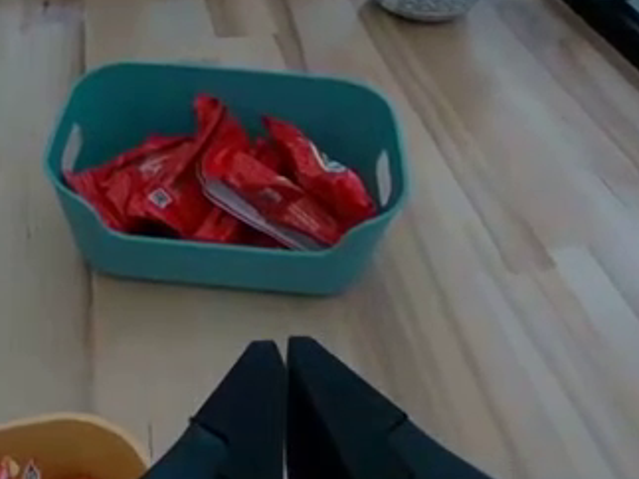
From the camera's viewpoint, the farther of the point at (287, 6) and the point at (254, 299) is the point at (287, 6).
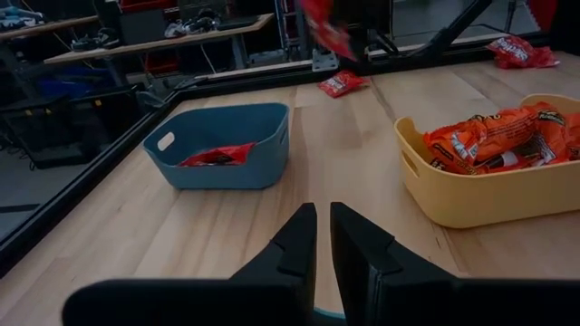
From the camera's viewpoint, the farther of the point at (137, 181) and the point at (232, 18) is the point at (232, 18).
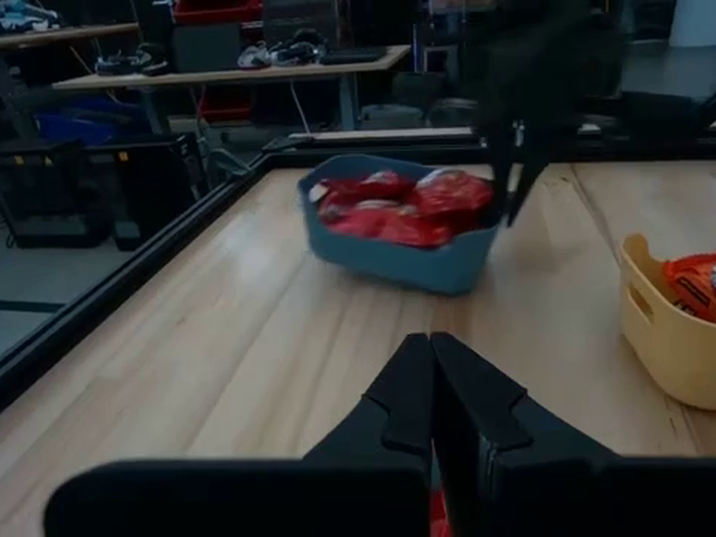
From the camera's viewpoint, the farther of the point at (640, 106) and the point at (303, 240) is the point at (303, 240).
